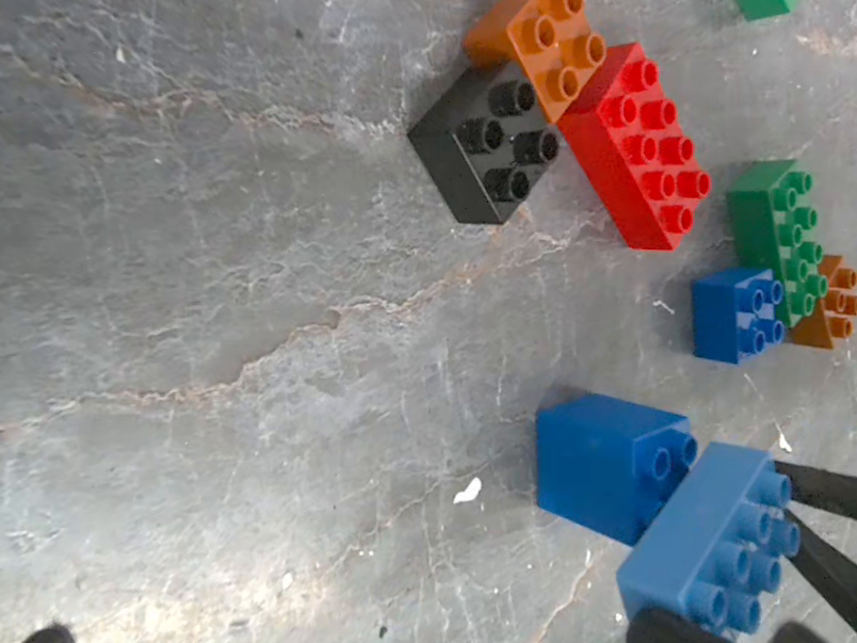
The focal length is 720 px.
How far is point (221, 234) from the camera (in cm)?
16.9
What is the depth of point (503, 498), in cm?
23.4
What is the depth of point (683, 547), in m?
0.20
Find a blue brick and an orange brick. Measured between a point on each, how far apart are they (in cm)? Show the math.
Blue brick: at (714, 548), depth: about 19.4 cm
Orange brick: at (537, 33), depth: about 20.6 cm
Offset in the image plane: about 14.1 cm
Depth offset = 20.6 - 19.4 = 1.2 cm
Total distance = sqrt(offset in the image plane^2 + depth offset^2) = sqrt(14.1^2 + 1.2^2) = 14.2 cm
